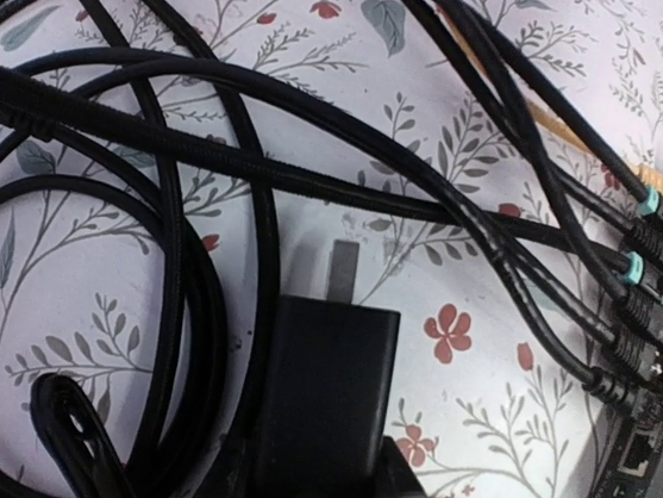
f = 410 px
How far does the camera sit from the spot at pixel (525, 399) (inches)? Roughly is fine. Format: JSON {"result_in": 5}
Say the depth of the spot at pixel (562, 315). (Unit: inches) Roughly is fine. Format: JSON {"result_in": 5}
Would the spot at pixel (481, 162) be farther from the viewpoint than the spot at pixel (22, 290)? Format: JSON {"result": true}
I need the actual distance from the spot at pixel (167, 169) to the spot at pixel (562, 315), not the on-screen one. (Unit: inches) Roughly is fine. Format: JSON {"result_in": 5}
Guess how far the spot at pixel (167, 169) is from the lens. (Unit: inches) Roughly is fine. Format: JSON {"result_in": 4}
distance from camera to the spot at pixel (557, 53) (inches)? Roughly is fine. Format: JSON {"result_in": 6}
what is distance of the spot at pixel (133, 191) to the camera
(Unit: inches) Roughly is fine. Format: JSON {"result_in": 4}
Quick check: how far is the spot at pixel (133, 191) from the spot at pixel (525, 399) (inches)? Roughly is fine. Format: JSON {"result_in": 6}
